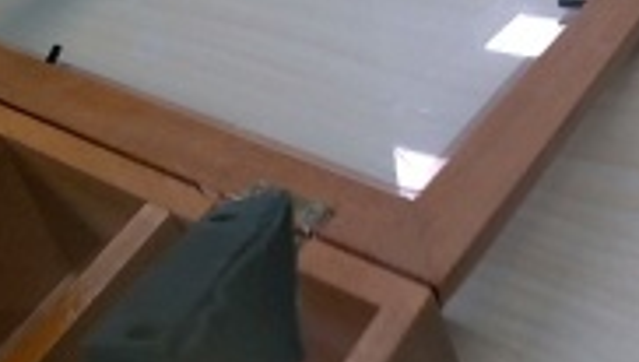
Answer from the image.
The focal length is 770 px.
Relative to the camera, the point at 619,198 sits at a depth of 201 millimeters.
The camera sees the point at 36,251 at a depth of 236 millimeters.
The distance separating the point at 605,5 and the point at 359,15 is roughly 97 millimeters.
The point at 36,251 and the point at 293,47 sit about 107 millimeters from each other.
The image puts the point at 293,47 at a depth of 282 millimeters.
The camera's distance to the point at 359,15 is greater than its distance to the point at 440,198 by 114 millimeters.
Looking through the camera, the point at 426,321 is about 147 millimeters away.
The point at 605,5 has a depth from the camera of 213 millimeters.
